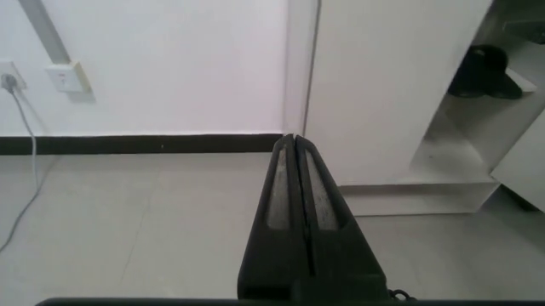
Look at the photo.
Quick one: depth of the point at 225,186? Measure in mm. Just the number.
680
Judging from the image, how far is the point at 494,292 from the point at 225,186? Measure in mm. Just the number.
595
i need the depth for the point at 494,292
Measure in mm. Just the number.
526
